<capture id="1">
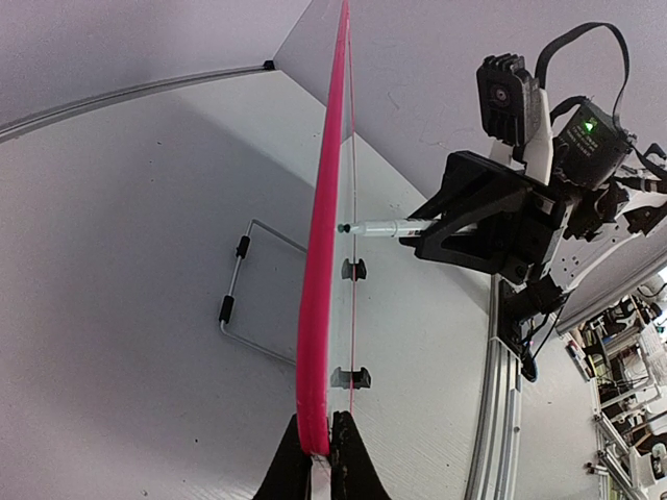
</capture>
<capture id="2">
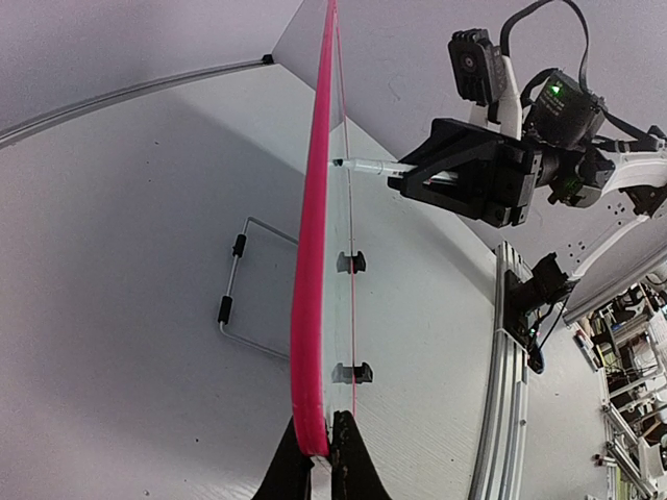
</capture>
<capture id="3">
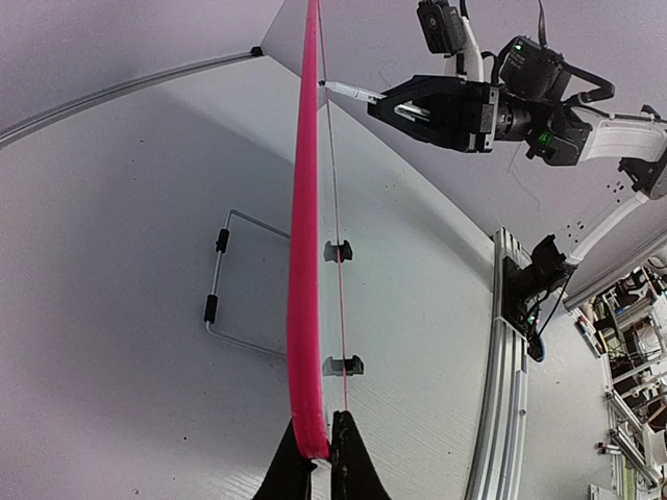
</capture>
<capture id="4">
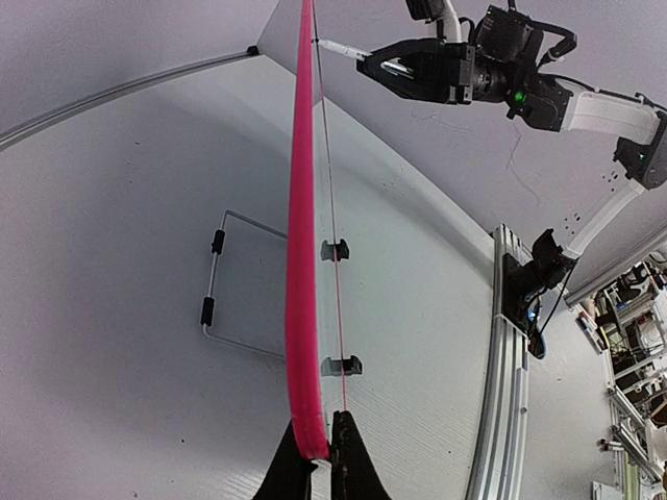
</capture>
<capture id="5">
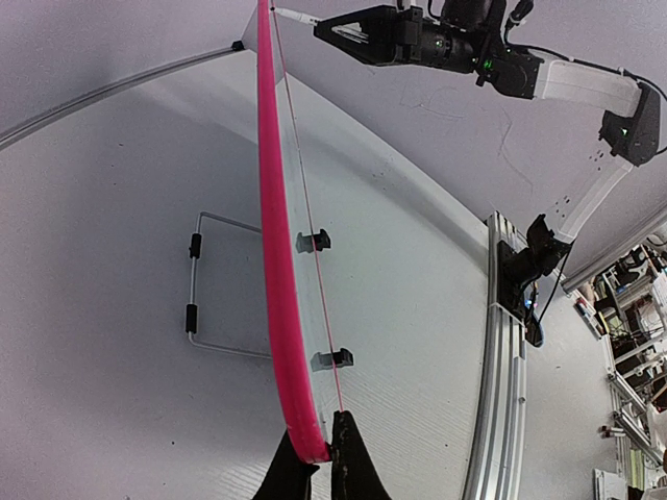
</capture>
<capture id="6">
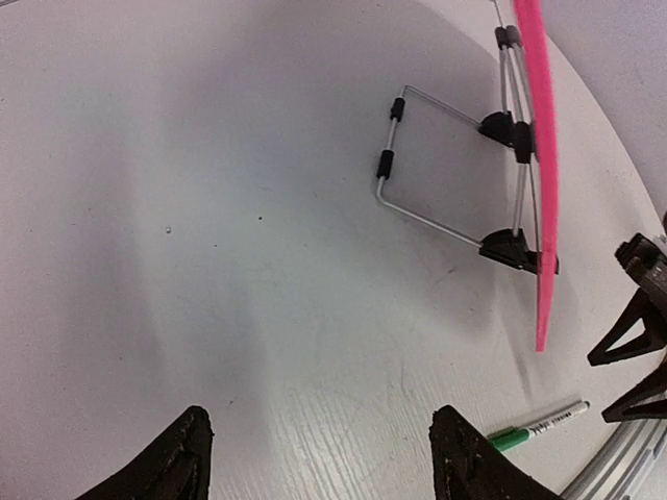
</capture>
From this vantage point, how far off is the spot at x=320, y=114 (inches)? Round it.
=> 12 inches.
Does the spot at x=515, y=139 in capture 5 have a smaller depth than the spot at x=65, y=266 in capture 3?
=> No.
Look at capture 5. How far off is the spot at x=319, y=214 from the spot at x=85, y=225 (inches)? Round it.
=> 12 inches.
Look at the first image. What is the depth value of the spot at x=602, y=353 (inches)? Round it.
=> 51 inches.
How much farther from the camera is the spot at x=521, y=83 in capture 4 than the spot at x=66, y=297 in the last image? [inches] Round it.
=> 6 inches.
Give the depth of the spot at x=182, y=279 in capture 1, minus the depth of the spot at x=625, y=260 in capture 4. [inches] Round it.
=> -13 inches.
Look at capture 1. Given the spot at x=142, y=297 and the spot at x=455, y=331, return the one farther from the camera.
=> The spot at x=455, y=331.
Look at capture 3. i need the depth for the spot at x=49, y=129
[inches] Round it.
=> 13 inches.
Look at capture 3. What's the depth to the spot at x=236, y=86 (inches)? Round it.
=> 24 inches.
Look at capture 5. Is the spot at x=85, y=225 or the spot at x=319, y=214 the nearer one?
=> The spot at x=85, y=225.
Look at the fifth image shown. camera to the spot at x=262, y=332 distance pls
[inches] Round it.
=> 14 inches.
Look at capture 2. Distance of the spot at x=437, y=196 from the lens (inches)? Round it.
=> 9 inches.
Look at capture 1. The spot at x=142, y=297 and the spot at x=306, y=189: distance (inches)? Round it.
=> 13 inches.
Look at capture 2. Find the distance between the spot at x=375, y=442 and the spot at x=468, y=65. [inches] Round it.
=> 14 inches.
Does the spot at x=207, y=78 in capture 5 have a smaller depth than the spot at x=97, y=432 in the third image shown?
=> No.
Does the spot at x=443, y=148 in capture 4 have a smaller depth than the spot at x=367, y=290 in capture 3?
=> No.
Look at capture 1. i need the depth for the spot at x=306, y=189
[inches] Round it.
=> 22 inches.
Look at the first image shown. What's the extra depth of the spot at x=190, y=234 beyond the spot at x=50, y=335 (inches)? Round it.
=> 6 inches.
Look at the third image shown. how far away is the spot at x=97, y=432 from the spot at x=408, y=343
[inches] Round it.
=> 15 inches.
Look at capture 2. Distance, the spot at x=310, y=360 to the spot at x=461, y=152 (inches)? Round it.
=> 8 inches.
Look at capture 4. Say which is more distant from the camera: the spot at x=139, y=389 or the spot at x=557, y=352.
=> The spot at x=557, y=352.
